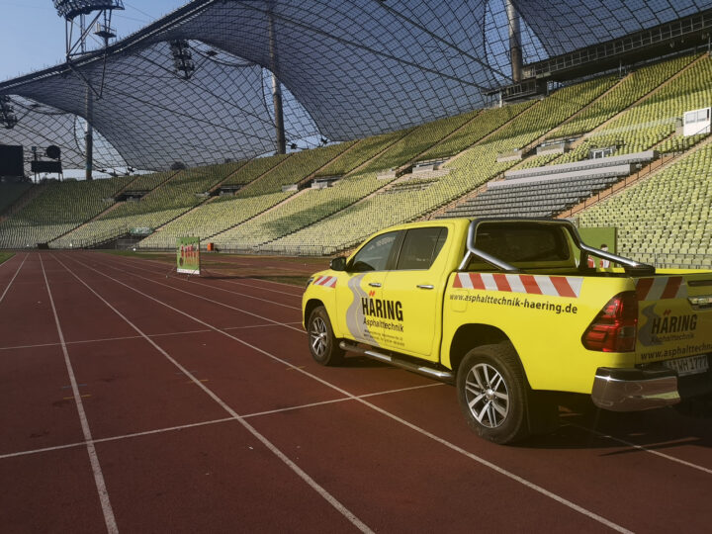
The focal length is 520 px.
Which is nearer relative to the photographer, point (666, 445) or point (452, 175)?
point (666, 445)

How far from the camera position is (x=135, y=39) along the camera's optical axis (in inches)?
2115

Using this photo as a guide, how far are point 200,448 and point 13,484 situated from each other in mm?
1332

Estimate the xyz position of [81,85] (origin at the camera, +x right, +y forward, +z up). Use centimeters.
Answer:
(-3758, 7112, 2485)

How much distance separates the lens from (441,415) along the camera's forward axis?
5.19m

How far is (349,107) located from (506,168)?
3630 cm

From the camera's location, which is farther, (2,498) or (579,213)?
(579,213)

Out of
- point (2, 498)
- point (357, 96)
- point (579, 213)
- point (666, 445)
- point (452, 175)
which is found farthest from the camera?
point (357, 96)

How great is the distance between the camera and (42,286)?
20.0 meters

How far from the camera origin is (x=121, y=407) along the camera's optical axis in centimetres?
553

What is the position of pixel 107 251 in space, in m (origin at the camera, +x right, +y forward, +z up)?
(-30.17, 63.00, 1.86)

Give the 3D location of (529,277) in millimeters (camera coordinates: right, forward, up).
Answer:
(1401, 4191, -84)

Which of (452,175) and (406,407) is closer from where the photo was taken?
(406,407)

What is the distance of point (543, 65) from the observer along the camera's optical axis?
171 feet

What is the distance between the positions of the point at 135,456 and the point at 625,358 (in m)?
3.87

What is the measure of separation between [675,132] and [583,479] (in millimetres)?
35937

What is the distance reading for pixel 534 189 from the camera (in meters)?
35.6

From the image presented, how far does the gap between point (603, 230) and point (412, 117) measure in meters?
55.6

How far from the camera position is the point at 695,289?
409 cm

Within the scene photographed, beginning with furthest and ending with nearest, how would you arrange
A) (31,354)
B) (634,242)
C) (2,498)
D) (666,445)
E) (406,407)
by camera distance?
(634,242) > (31,354) > (406,407) > (666,445) > (2,498)

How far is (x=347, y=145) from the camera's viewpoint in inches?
2783

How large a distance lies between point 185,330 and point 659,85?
147 ft

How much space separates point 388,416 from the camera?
5.18 metres
